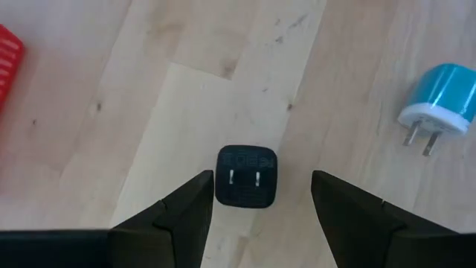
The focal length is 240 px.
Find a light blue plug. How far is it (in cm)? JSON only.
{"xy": [440, 100], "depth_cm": 13.2}
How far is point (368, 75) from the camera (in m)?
0.164
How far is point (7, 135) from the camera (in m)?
0.174
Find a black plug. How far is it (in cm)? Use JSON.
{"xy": [245, 176], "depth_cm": 11.9}
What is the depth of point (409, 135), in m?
0.146
